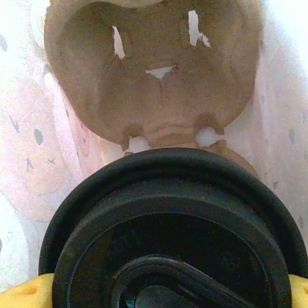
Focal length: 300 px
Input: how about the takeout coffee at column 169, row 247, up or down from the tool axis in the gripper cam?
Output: up
